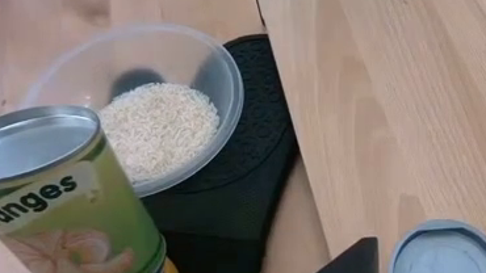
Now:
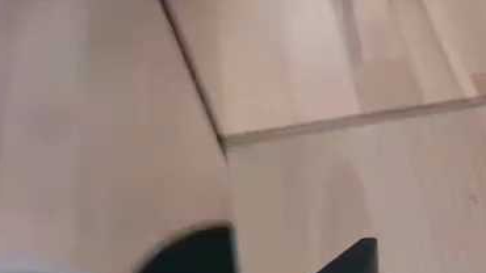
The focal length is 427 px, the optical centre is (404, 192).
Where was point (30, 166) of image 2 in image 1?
[131, 20]
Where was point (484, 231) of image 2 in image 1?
[412, 18]
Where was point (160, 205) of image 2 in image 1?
[214, 35]
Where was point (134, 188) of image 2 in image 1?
[197, 28]
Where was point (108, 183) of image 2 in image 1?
[180, 26]
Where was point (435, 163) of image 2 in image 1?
out of view
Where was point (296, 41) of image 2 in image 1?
out of view
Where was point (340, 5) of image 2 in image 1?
out of view
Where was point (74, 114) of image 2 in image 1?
out of view
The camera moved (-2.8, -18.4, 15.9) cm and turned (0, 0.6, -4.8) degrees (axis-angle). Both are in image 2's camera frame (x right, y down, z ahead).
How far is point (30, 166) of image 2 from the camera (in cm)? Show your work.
In image 1: (131, 20)
Lens distortion: small
Without the rotation = (131, 20) rotated by (0, -0.6, 4.8) degrees = (140, -4)
Disparity in y = -4 - 166 = -170 px
Pixels from centre = -4 - 192 = -196 px
Depth = (focal length * move down - pixels from centre * move ahead) / disparity = (427 * (-18.4) - (-196) * 15.9) / (-170) = (-7856.8 - (-3116.4)) / (-170) = -4740.4 / (-170) = 27.9 cm
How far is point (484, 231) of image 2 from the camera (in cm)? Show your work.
In image 1: (412, 18)
Lens distortion: small
Without the rotation = (412, 18) rotated by (0, -0.6, 4.8) degrees = (422, 19)
Disparity in y = 19 - 231 = -212 px
Pixels from centre = 19 - 192 = -173 px
Depth = (focal length * move down - pixels from centre * move ahead) / disparity = (427 * (-18.4) - (-173) * 15.9) / (-212) = (-7856.8 - (-2750.7)) / (-212) = -5106.1 / (-212) = 24.1 cm
